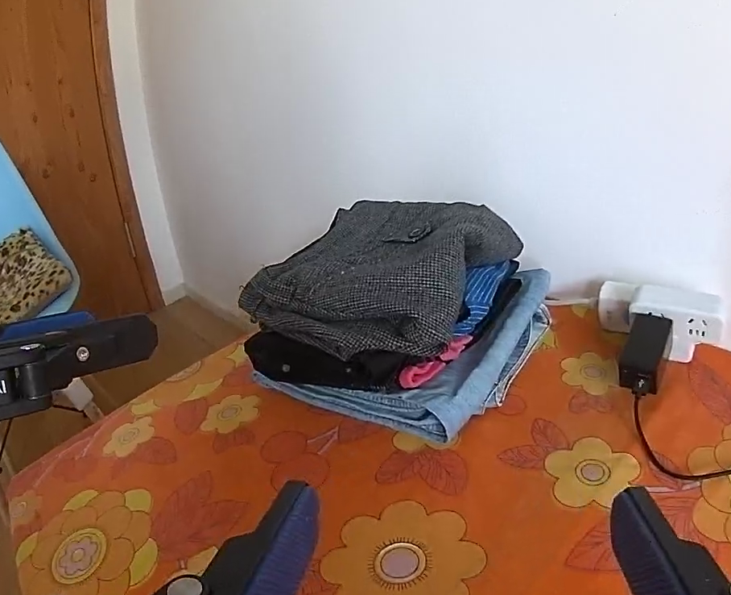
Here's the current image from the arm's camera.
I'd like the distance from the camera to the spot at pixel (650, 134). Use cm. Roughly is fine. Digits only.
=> 40
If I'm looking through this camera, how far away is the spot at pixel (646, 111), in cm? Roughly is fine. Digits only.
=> 40
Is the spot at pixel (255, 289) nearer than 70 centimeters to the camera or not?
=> Yes
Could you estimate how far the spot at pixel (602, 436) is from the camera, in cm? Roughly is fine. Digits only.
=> 34
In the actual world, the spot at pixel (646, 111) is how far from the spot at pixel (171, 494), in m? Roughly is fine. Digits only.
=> 0.55
